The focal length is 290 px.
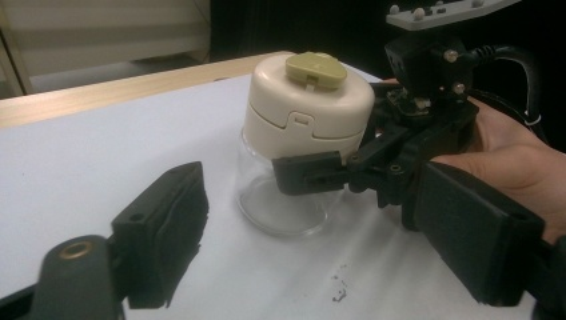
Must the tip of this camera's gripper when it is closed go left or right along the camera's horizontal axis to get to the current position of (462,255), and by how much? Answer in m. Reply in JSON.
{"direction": "right", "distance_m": 0.037}

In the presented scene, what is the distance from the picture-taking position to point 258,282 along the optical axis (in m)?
0.189

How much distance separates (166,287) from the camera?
0.071 meters

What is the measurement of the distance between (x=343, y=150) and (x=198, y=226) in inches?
4.07

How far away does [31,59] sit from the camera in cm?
118.8

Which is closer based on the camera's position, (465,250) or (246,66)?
(465,250)

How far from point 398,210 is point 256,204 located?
140mm

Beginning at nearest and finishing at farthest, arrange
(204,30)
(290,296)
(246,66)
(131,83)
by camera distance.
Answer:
(290,296)
(131,83)
(246,66)
(204,30)

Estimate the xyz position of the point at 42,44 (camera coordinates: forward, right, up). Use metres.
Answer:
(1.190, -0.998, 0.479)

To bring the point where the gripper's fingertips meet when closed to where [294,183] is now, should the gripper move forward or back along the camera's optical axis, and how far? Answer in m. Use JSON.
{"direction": "forward", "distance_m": 0.048}

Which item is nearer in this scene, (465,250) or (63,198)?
(465,250)

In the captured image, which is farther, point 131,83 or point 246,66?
point 246,66

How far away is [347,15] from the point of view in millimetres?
756

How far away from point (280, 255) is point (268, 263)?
0.037 feet

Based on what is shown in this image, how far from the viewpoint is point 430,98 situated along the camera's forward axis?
172 millimetres

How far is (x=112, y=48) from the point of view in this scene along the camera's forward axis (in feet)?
4.628

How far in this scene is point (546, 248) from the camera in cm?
6.3

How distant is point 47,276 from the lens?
5.5cm

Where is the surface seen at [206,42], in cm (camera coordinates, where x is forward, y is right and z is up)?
(175.3, -46.7, 71.9)

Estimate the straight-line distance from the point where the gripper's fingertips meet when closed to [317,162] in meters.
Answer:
0.044

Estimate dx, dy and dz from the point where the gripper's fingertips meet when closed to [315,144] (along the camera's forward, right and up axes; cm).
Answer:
(4.9, 0.9, 1.6)

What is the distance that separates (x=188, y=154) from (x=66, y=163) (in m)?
0.099

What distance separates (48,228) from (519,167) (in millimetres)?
290

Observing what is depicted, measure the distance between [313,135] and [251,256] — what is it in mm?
99

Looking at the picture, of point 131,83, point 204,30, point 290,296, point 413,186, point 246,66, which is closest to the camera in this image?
point 413,186

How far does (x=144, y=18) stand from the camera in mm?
1428

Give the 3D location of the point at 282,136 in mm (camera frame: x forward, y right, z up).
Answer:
(164, -1, 13)
